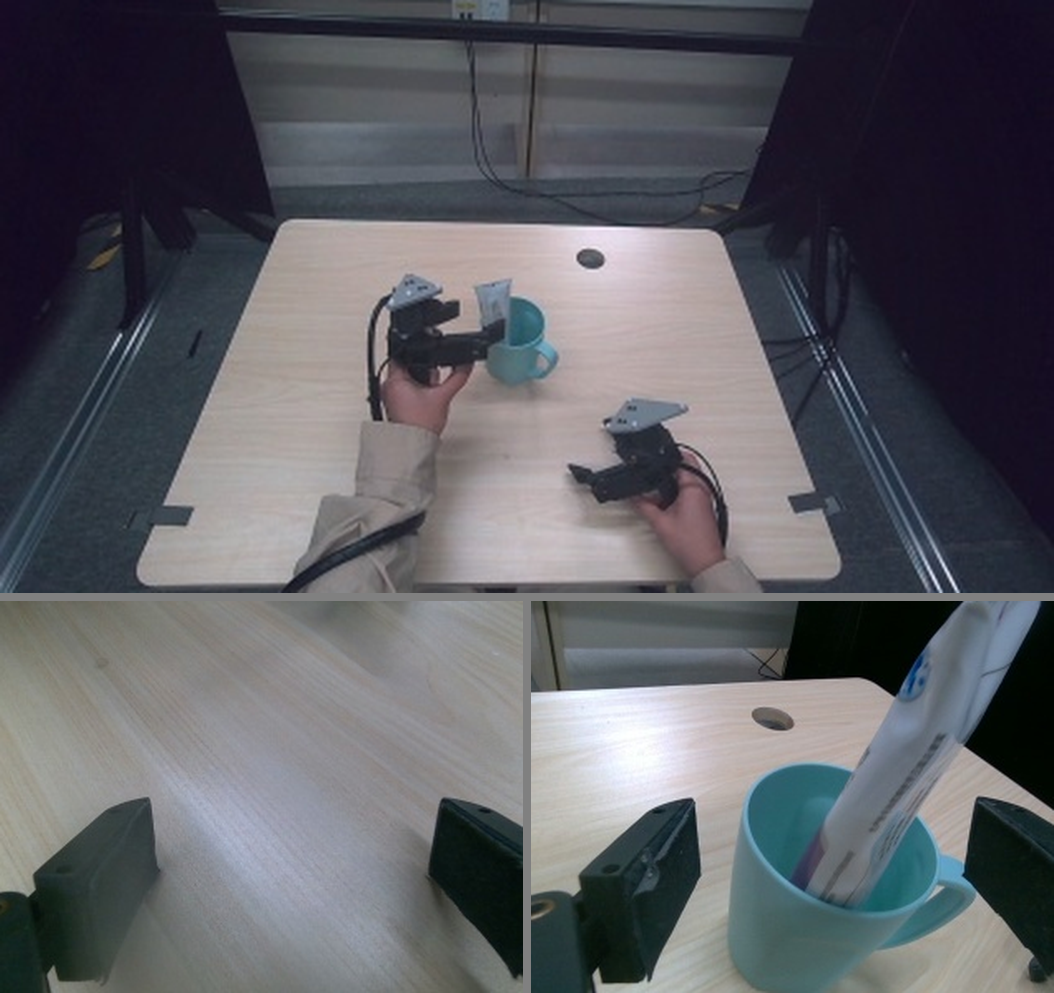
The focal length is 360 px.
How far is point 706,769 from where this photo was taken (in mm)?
315

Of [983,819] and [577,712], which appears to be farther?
[577,712]

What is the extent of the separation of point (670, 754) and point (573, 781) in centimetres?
8.0

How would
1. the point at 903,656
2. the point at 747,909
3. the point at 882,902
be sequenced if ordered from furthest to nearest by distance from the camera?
the point at 903,656, the point at 882,902, the point at 747,909

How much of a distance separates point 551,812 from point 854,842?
0.222 meters

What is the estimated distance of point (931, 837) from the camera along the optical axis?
163 millimetres

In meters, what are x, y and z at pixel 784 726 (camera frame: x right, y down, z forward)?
(-0.009, -0.080, 0.409)

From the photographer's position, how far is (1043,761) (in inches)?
38.46

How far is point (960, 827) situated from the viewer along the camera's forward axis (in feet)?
1.157

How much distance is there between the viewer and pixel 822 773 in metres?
0.187

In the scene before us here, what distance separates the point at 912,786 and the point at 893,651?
1.396 m

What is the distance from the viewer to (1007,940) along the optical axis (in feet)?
0.859

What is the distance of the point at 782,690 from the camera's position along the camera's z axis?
0.482 m

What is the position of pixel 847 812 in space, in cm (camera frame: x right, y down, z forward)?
(1.6, 0.5, 10.5)

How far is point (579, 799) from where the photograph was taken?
25.4cm

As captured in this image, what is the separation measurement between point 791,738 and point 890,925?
287 millimetres

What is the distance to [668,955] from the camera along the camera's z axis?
0.627 feet

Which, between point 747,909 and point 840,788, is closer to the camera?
point 747,909

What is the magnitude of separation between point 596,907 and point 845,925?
0.085m

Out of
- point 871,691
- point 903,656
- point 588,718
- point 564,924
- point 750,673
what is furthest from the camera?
point 750,673

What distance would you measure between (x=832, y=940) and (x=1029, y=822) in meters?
0.082

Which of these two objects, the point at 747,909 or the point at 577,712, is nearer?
the point at 747,909

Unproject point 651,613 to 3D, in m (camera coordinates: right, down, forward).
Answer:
(-0.531, -0.691, 1.355)
